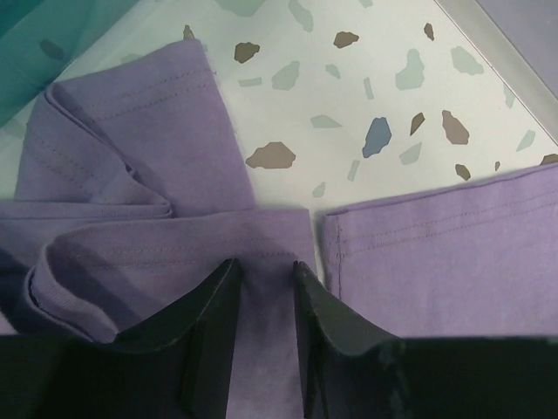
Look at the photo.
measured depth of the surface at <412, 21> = 17.0 cm
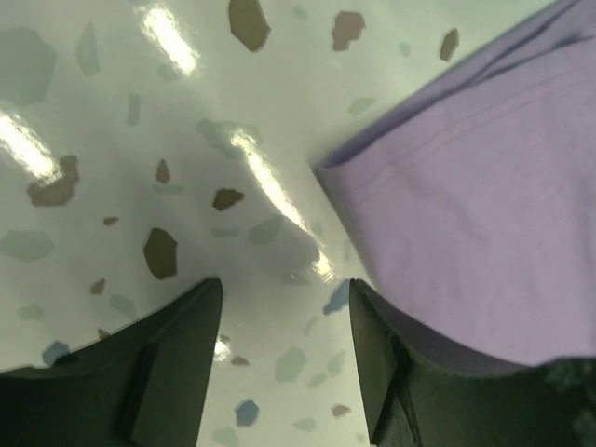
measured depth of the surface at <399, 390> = 7.5 cm
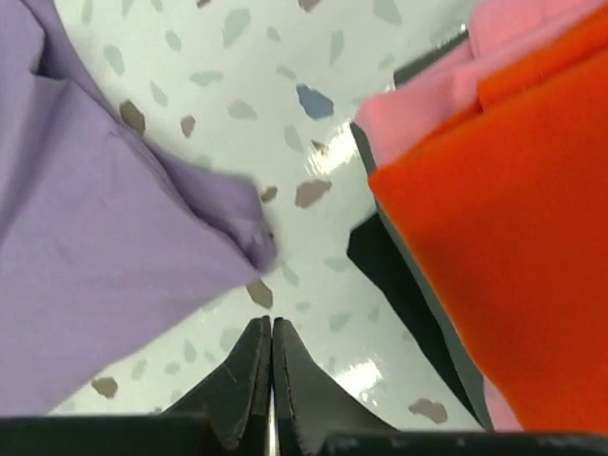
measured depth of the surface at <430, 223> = 15.4 cm
